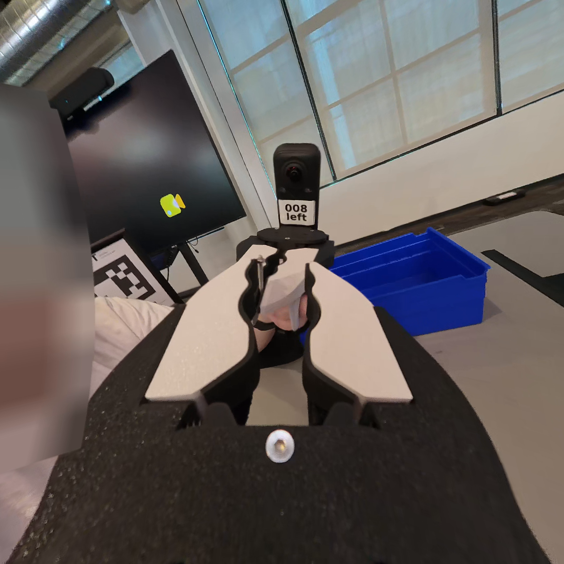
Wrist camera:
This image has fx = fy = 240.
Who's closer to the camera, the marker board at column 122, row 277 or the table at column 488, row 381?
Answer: the table
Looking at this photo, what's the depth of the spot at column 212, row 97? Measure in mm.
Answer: 2382 millimetres
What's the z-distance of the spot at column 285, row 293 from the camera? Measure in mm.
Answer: 157 millimetres
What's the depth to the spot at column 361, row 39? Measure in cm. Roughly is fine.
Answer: 214 centimetres
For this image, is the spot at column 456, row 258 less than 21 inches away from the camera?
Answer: yes
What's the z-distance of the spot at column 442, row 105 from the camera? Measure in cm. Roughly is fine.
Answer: 224 centimetres
